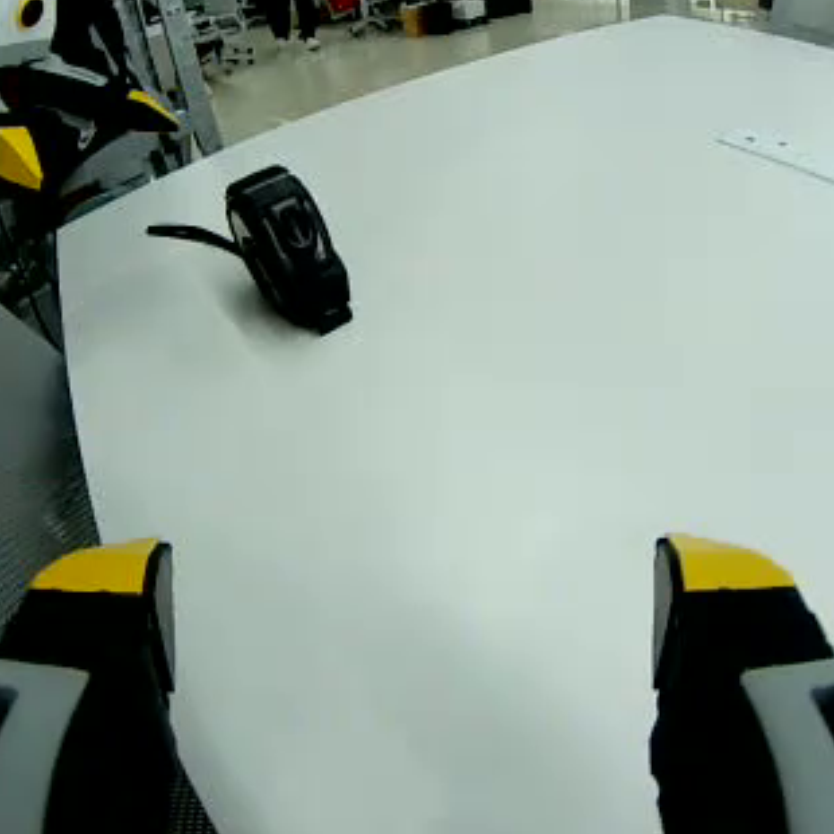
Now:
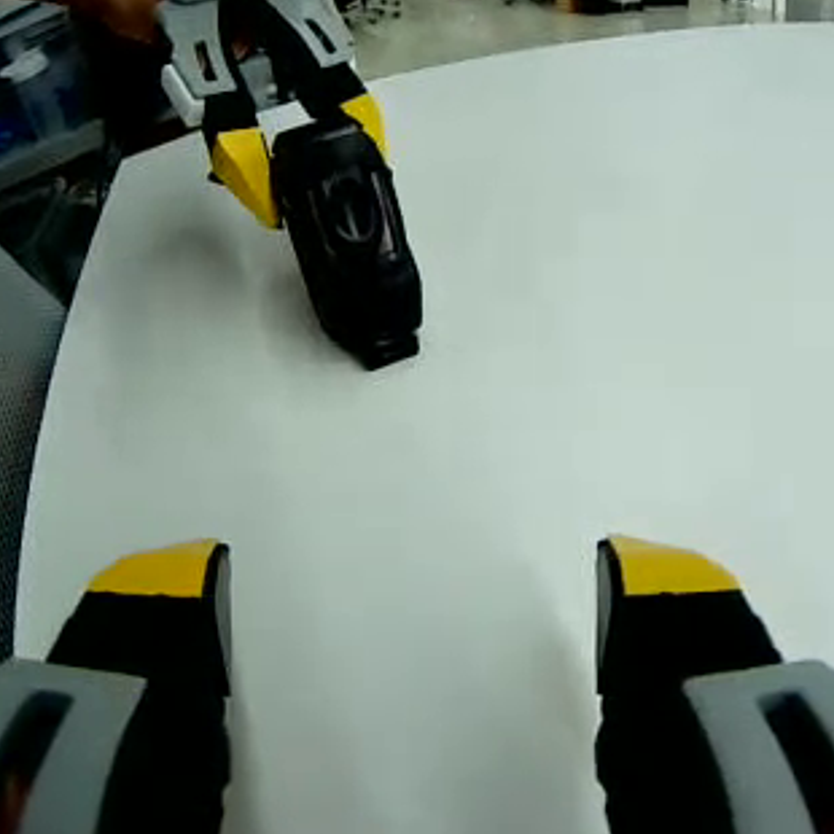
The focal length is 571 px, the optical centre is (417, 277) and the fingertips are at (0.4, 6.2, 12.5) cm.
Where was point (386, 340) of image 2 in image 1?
[331, 310]
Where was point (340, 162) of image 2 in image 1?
[281, 196]
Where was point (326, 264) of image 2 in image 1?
[278, 267]
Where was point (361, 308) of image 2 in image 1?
[306, 294]
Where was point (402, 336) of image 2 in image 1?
[341, 307]
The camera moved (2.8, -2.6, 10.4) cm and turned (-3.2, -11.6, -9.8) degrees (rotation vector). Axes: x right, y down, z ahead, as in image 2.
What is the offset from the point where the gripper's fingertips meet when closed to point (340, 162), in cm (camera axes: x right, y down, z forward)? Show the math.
Match in image 1: (281, 196)
Lens distortion: small
Corrected for the turn = (281, 196) rotated by (3.2, 11.6, 9.8) degrees = (416, 154)
Disparity in x = 416 - 340 = 76 px
Pixels from centre = 416 - 417 = -1 px
Depth = (focal length * move right - pixels from centre * move ahead) / disparity = (571 * 2.8 - (-1) * 10.4) / 76 = (1598.8 - (-10.4)) / 76 = 1609.2 / 76 = 21.2 cm
Right of the camera = (x - centre x) * depth / focal length = (340 - 417) * 21.2 / 571 = -2.9 cm
Down from the camera = (y - centre y) * depth / focal length = (162 - 277) * 21.2 / 571 = -4.3 cm
From the fingertips = (right, down, depth) - fingertips = (-2.9, -4.3, 21.2) - (0.4, 6.2, 12.5) = (-3.3, -10.5, 8.7) cm
Would the fingertips close on that exact spot? no
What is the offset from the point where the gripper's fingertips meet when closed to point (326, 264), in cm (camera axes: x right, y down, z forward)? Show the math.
Match in image 1: (278, 267)
Lens distortion: small
Corrected for the turn = (278, 267) rotated by (3.2, 11.6, 9.8) degrees = (402, 223)
Disparity in x = 402 - 326 = 76 px
Pixels from centre = 402 - 417 = -15 px
Depth = (focal length * move right - pixels from centre * move ahead) / disparity = (571 * 2.8 - (-15) * 10.4) / 76 = (1598.8 - (-156)) / 76 = 1754.8 / 76 = 23.1 cm
Right of the camera = (x - centre x) * depth / focal length = (326 - 417) * 23.1 / 571 = -3.7 cm
Down from the camera = (y - centre y) * depth / focal length = (264 - 277) * 23.1 / 571 = -0.5 cm
From the fingertips = (right, down, depth) - fingertips = (-3.7, -0.5, 23.1) - (0.4, 6.2, 12.5) = (-4.1, -6.7, 10.6) cm
Would the fingertips close on that exact spot? no
